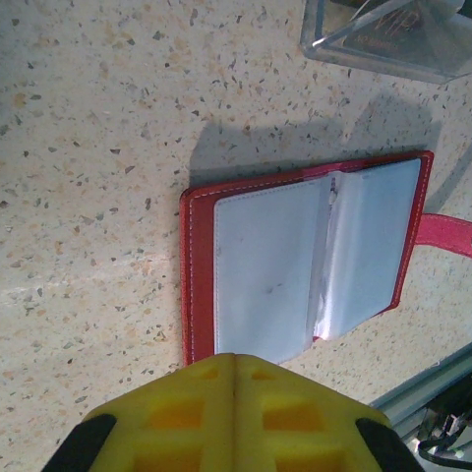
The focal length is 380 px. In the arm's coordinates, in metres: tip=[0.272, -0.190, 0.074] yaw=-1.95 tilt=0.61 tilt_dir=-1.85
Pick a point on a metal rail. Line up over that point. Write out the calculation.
Metal rail: at (465, 365)
Going straight down, the gripper lands at: (135, 270)
Gap right in the picture ≈ 0.341 m
Gap up in the picture ≈ -0.220 m
Picture right, in the arm's axes = (cos(yaw), sin(yaw)) = (cos(-1.95), sin(-1.95)) = (-0.370, -0.929)
Picture up, in the arm's axes = (-sin(yaw), cos(yaw)) = (0.929, -0.370)
Move = gap right × picture right + gap up × picture up = 0.341 × (-0.370, -0.929) + (-0.220) × (0.929, -0.370) = (-0.331, -0.235) m
Goal = tip + move = (0.272, -0.190) + (-0.331, -0.235) = (-0.059, -0.425) m
Length of the move = √((-0.331)² + (-0.235)²) = 0.406 m
Lined up before the move (within 0.02 m)? 0.406 ≥ 0.02, so no
